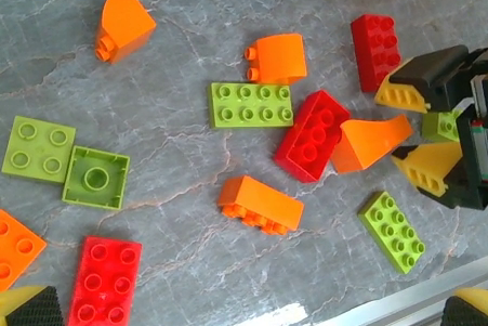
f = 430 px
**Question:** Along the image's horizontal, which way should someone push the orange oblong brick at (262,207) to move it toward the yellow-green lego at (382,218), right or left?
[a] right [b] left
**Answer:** [a]

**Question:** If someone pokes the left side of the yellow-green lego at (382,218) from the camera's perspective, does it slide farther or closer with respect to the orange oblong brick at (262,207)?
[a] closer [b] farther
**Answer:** [b]

